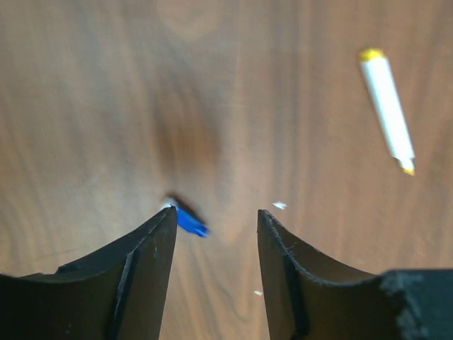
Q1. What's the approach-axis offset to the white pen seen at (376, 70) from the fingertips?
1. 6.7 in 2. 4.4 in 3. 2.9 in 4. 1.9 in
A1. 2

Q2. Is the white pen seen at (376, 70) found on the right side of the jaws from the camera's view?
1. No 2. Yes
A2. 2

